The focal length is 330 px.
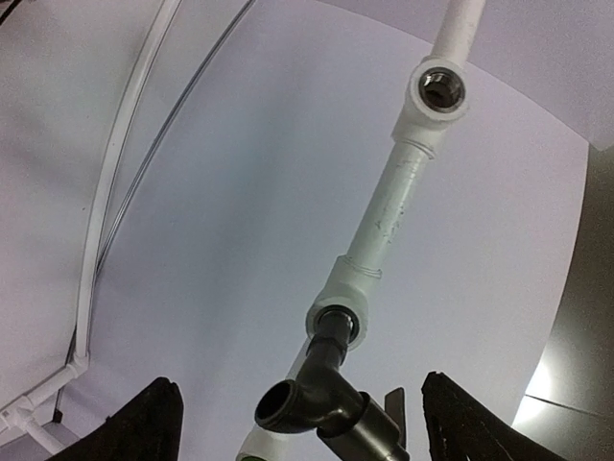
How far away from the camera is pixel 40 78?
264 millimetres

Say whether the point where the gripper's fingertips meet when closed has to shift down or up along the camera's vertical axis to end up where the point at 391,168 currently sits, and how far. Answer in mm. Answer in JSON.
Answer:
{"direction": "up", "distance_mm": 92}

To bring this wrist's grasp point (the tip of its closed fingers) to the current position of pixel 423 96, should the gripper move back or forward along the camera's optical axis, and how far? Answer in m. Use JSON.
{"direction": "forward", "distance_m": 0.080}

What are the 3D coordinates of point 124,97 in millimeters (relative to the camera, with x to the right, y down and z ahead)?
(-264, -201, 422)

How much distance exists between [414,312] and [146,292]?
50.6 centimetres

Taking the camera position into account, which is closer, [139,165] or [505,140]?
[139,165]

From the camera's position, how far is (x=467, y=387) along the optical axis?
553mm

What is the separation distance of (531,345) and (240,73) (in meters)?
0.853

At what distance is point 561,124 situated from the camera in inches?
24.75

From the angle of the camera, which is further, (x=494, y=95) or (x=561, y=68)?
(x=494, y=95)

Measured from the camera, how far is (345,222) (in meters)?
0.595

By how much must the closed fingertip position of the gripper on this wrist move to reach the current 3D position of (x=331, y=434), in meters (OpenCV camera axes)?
(0.008, 0.018, 0.004)

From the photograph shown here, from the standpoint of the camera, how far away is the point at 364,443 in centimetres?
9.4

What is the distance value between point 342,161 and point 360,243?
1.377ft

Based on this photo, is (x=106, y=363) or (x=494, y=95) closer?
(x=106, y=363)

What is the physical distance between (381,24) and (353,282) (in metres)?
0.704

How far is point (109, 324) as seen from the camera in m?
0.569

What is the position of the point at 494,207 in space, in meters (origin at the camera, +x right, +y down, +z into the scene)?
(0.401, -0.048, 0.600)

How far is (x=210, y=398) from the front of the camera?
55.1cm

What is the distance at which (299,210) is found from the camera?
1.961 ft

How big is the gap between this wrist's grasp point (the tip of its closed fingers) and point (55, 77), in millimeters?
414

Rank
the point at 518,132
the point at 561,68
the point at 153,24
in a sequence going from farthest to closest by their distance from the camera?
the point at 518,132, the point at 561,68, the point at 153,24

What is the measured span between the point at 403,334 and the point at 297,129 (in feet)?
1.430

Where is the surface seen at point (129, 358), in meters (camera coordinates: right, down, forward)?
(-0.335, 0.251, 0.560)

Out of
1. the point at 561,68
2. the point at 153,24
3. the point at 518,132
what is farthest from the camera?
the point at 518,132

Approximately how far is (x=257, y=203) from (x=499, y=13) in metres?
0.619

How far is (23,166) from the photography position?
294 millimetres
